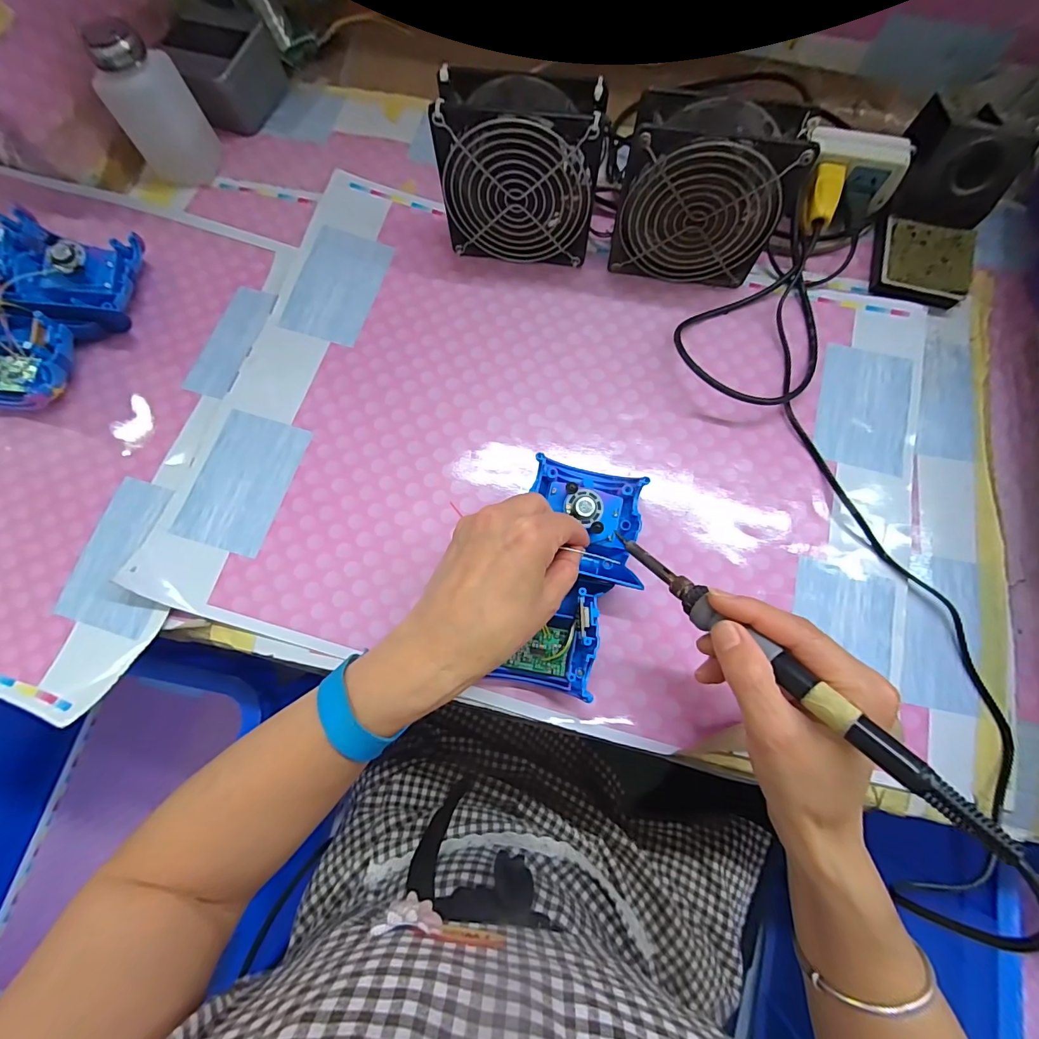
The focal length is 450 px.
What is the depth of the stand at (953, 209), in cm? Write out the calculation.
Edges: (989, 103), (892, 298)
Physical span ≈ 18.2 cm
Apparent span = √((989 - 892)² + (298 - 103)²) = 218 px
Distance = focal length · physical span / apparent span = 450 · 18.2 / 218 = 37.6 cm
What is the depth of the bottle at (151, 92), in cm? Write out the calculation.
Edges: (94, 21), (211, 183)
Physical span ≈ 17.6 cm
Apparent span = √((211 - 94)² + (183 - 21)²) = 200 px
Distance = focal length · physical span / apparent span = 450 · 17.6 / 200 = 39.6 cm
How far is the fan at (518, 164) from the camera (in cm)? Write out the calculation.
Edges: (518, 72), (518, 262)
Physical span ≈ 15.0 cm
Apparent span = 262 - 72 = 190 px
Distance = focal length · physical span / apparent span = 450 · 15.0 / 190 = 35.5 cm
